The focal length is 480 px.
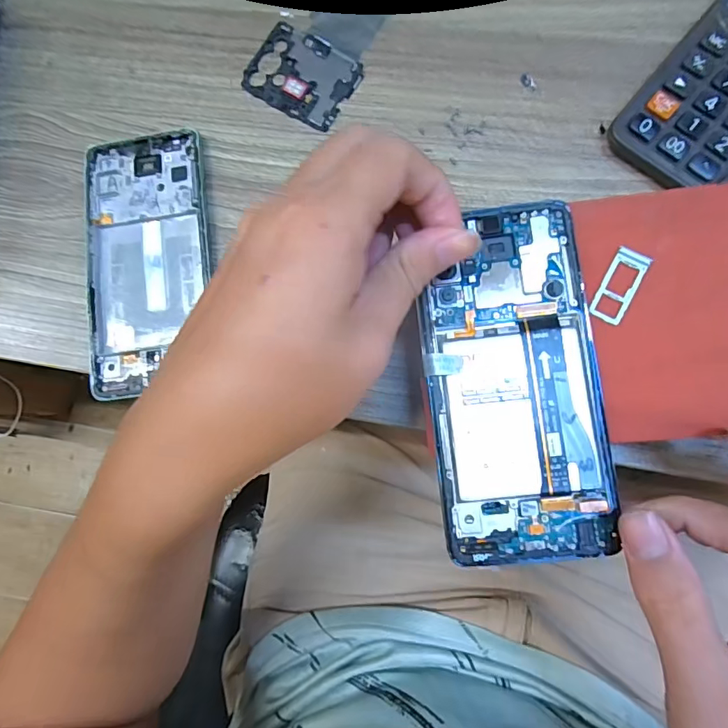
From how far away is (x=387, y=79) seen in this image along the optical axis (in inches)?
11.41

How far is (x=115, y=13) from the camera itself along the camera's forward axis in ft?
1.017

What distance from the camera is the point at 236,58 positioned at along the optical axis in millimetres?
298

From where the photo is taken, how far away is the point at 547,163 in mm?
275

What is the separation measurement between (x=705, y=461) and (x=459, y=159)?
0.210m

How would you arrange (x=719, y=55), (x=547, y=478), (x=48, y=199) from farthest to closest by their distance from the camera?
(x=48, y=199) → (x=719, y=55) → (x=547, y=478)

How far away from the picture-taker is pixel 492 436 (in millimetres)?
212

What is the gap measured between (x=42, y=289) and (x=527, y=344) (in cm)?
28.2

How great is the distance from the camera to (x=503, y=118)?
282 mm

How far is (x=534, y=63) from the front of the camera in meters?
0.287

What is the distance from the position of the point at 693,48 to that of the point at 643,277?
144 mm

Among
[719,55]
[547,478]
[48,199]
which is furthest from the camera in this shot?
[48,199]

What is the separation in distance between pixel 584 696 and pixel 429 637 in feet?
0.349

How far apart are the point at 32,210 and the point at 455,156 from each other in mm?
263

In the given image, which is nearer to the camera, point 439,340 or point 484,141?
point 439,340

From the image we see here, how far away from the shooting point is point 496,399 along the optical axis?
0.700 feet

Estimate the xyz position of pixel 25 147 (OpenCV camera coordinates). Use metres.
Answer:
(-0.214, -0.137, 0.301)

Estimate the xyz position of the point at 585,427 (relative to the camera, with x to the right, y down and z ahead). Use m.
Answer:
(0.096, 0.027, 0.207)

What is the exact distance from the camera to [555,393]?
0.210m

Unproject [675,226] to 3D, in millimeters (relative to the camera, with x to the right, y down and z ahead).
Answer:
(146, -65, 224)

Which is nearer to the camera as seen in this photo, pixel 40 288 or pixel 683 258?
pixel 683 258

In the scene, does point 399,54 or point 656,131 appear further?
point 399,54

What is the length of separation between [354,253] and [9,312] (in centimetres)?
25.0
